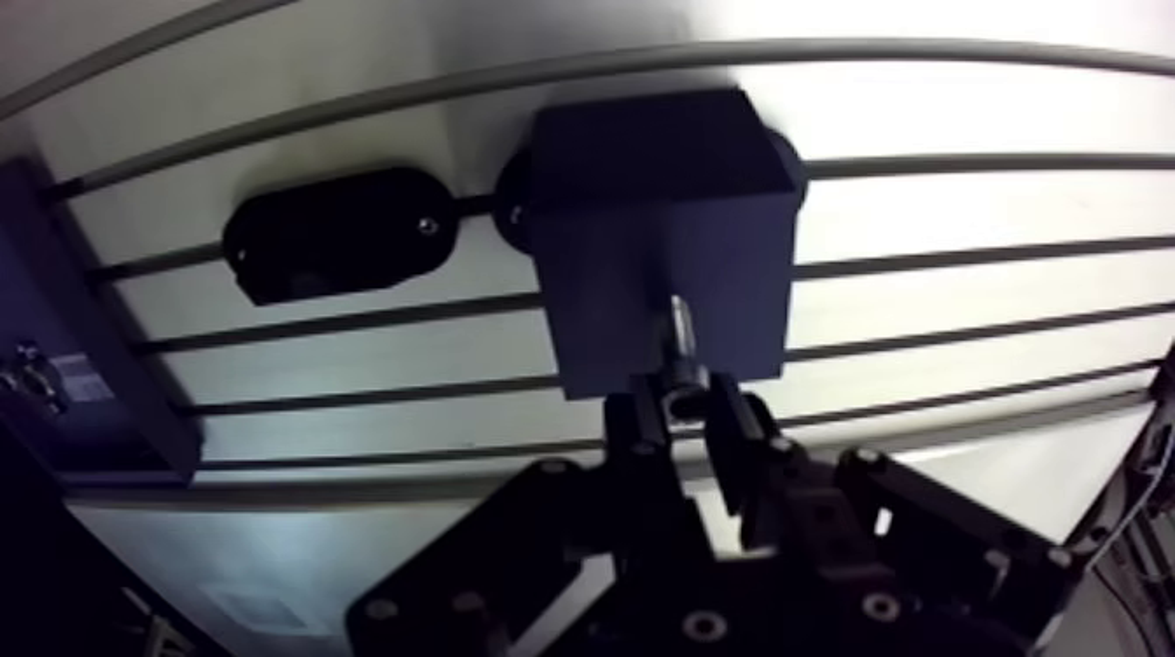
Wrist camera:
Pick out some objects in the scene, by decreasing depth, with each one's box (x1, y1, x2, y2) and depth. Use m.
dark blue panel: [0, 163, 199, 482]; 0.338 m
black oval plate: [222, 168, 460, 306]; 0.249 m
dark blue panel: [528, 89, 806, 398]; 0.179 m

